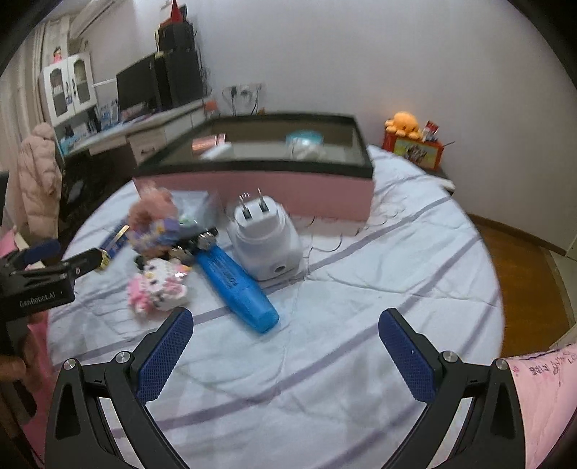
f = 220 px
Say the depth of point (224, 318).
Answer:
About 5.8 in.
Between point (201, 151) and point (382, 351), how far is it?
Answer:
About 12.7 in.
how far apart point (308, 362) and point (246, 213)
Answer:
About 4.1 in.
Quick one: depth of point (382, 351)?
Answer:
About 4.7 in.
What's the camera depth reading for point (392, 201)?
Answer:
About 9.3 in.
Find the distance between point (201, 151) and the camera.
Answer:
About 11.3 in.
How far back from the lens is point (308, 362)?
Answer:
About 4.8 in.
